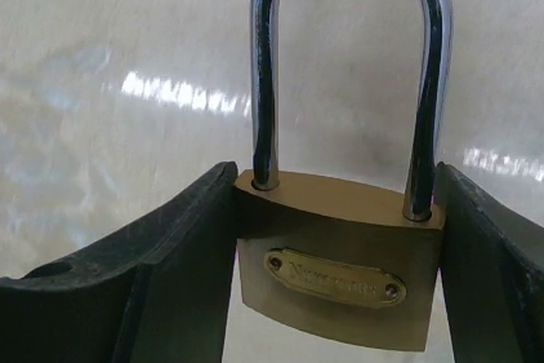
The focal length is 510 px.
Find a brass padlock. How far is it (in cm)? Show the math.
Position in the image: (338, 273)
Endpoints: (253, 120), (438, 135)
Span in the image = sqrt((438 - 253)**2 + (135 - 120)**2) = 186 px
Actual span ~ 4.4 cm
Depth = focal length * actual span / span in the image = 510 * 4.4 / 186 = 12.1 cm
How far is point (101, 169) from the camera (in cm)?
21.6
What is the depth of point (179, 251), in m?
0.087
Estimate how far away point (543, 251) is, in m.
0.084
